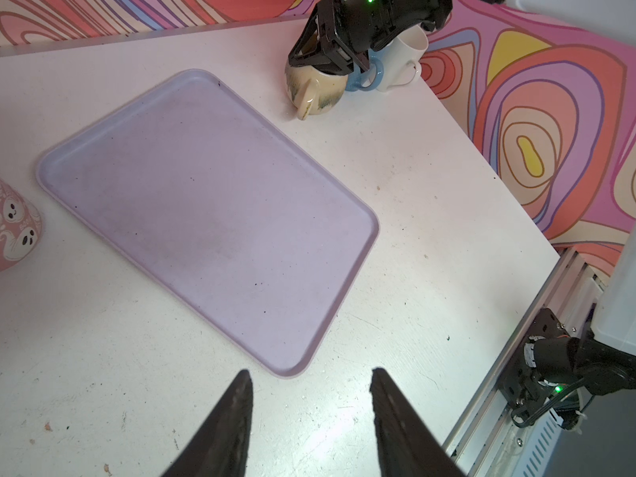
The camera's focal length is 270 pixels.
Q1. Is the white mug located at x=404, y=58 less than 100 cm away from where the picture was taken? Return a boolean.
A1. true

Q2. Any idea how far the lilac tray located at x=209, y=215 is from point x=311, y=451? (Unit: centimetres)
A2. My estimate is 28.9 cm.

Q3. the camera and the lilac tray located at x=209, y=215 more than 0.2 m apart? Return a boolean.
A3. true

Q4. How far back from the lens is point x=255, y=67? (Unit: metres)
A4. 0.467 m.

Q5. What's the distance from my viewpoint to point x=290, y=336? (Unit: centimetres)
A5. 33.3 cm from the camera.

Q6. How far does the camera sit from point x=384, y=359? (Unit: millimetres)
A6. Maybe 369 mm.

